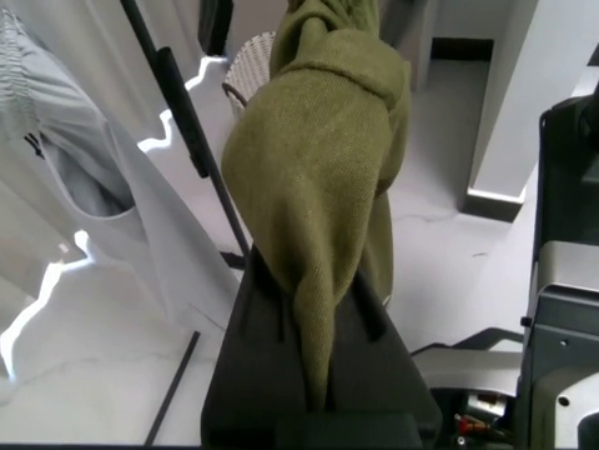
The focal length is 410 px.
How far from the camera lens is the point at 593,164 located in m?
0.469

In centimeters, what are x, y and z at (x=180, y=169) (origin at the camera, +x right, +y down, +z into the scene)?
(-47.1, -21.8, 156.6)

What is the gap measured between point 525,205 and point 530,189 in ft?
0.167

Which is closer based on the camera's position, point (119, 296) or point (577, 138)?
point (577, 138)

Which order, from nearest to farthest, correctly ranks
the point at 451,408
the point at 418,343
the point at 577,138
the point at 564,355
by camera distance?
1. the point at 564,355
2. the point at 577,138
3. the point at 451,408
4. the point at 418,343

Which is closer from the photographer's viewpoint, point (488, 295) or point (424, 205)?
point (488, 295)

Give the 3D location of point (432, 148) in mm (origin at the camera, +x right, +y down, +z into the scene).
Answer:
(461, -268, 1475)

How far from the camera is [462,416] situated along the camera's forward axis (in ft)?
2.873

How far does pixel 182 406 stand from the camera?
41.75 inches

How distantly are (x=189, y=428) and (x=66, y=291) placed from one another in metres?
0.645

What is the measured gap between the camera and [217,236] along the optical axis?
4.426 ft

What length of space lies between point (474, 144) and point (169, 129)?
1.192 m

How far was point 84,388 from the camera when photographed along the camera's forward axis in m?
1.113

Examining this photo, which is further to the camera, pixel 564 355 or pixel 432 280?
pixel 432 280

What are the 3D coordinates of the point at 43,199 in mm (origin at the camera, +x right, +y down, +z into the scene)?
(-815, -81, 1213)

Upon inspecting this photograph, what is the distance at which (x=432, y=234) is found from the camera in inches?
50.12

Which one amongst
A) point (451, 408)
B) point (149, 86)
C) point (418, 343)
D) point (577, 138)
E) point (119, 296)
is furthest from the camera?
point (149, 86)

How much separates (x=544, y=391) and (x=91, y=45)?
143.4 cm

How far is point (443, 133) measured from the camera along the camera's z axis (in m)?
1.513

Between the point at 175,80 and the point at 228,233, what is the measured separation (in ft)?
2.365

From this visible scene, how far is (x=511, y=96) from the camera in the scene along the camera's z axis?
37.75 inches

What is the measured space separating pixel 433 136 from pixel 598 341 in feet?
3.973

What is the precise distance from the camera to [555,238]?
0.431 metres
